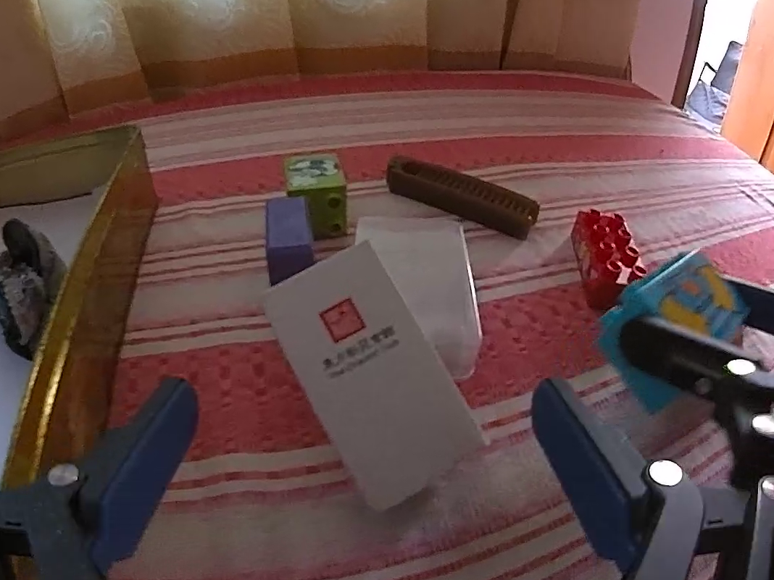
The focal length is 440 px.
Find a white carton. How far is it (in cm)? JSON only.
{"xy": [376, 373], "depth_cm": 12.6}
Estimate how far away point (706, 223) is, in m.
0.270
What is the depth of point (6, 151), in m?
0.230
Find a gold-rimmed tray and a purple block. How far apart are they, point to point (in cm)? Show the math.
Gold-rimmed tray: pixel (115, 228), depth: about 18.4 cm
Purple block: pixel (290, 239), depth: about 17.6 cm
Gap in the image plane: about 8.7 cm
Depth gap = 18.4 - 17.6 = 0.8 cm
Straight-line distance = sqrt(gap in the image plane^2 + depth gap^2) = sqrt(8.7^2 + 0.8^2) = 8.7 cm
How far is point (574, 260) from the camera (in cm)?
23.1
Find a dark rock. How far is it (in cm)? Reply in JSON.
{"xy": [21, 286], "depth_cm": 15.2}
